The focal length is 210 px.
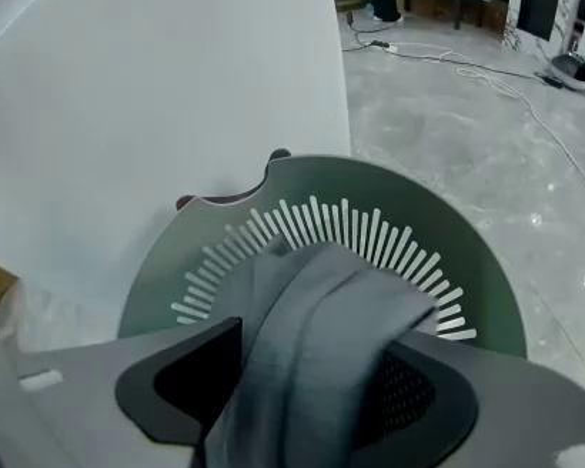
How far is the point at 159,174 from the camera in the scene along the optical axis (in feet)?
0.823

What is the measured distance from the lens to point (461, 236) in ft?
0.481

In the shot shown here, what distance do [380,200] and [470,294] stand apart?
0.398 ft

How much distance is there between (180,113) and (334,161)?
0.182 meters

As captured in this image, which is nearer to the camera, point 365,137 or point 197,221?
point 197,221

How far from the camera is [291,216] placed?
0.922 ft

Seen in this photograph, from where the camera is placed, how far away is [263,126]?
268 millimetres

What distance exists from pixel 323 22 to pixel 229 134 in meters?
0.185

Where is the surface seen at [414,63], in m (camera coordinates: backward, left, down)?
(-0.820, -0.625, -0.853)

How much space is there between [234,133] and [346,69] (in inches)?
40.35

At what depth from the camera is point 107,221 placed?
259 mm

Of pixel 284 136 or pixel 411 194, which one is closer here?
pixel 411 194

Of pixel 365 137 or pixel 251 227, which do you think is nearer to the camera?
pixel 251 227

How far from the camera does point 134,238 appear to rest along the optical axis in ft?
1.002

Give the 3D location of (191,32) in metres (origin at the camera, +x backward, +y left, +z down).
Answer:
(-0.148, 0.099, -0.195)

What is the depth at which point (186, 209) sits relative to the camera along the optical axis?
220 mm

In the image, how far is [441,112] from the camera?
610mm
